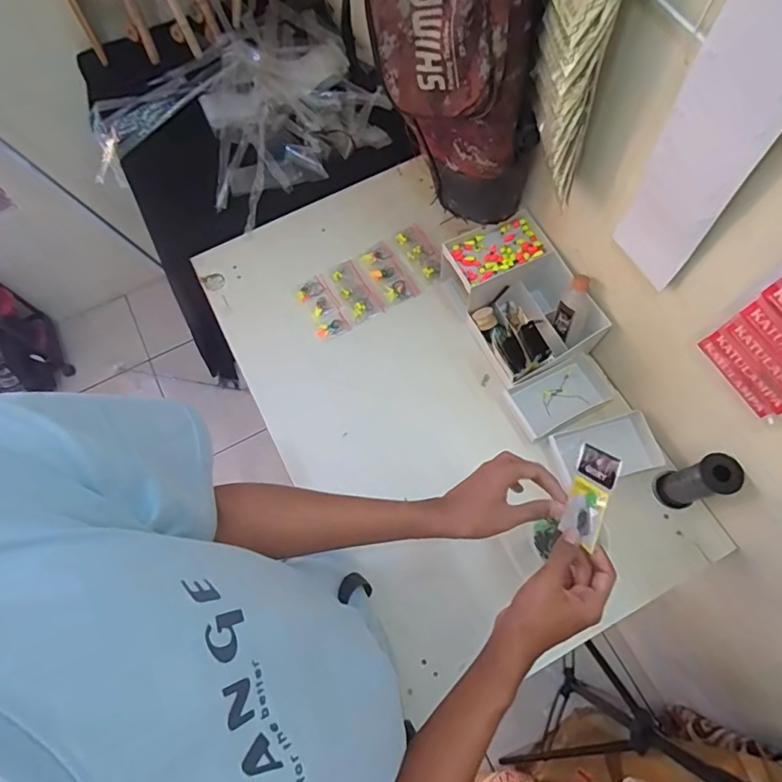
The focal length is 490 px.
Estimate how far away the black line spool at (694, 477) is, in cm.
63.0
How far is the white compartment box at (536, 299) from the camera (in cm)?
73.8
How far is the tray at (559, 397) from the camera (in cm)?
72.5
